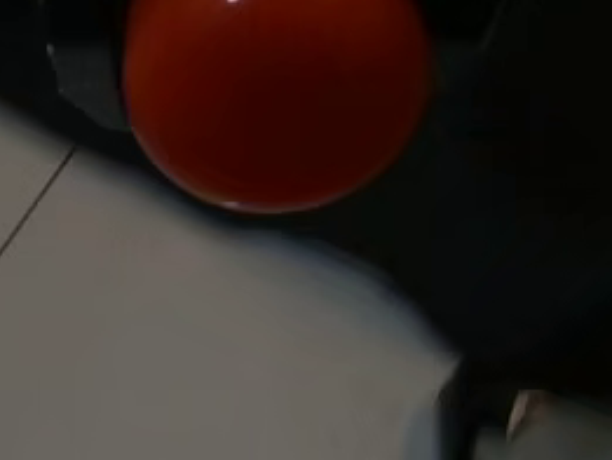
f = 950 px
The spot at pixel (252,80) to the red sauce bottle at (275,38), how far? approximately 0.004 metres
How far is the red sauce bottle at (275,38) from me, looking through this camera? approximately 0.068 metres
In this picture, how far from the camera is the spot at pixel (308,146)? approximately 0.073 metres
